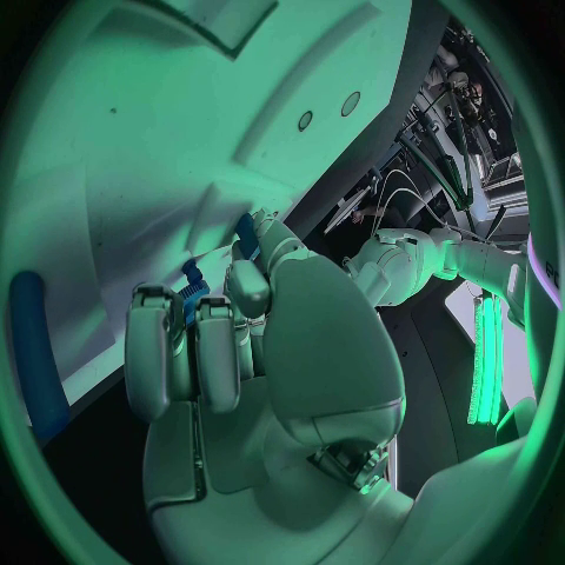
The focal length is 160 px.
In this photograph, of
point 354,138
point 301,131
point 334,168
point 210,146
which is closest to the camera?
point 210,146

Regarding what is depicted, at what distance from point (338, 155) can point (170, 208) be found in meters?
0.203

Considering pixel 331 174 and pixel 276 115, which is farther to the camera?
pixel 331 174

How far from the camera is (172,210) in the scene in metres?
0.072

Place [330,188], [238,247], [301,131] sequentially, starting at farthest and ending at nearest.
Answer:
[330,188] > [238,247] > [301,131]

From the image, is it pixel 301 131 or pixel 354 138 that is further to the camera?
pixel 354 138

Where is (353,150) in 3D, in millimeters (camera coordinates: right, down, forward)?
(121, -170, 203)

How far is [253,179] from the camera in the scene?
0.105 meters

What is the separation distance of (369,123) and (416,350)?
2.403m

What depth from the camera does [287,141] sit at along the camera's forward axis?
87 mm

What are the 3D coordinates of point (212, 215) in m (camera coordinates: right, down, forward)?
(-0.042, -0.034, 0.093)

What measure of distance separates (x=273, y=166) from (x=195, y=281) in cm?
9.7

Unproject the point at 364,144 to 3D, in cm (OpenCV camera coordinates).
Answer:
(14.9, -19.1, 21.0)

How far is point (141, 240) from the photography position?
0.220 feet

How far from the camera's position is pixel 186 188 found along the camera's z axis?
0.229 ft

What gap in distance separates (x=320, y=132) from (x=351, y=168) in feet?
0.804

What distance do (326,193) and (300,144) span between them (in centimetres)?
24.4

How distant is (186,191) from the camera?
71 millimetres

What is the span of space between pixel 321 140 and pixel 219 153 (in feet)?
0.306

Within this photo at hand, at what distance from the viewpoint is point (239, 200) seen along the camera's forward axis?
0.342ft

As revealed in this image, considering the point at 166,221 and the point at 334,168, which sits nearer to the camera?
the point at 166,221

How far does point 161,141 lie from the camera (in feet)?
0.139

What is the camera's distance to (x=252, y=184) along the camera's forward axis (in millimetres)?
108
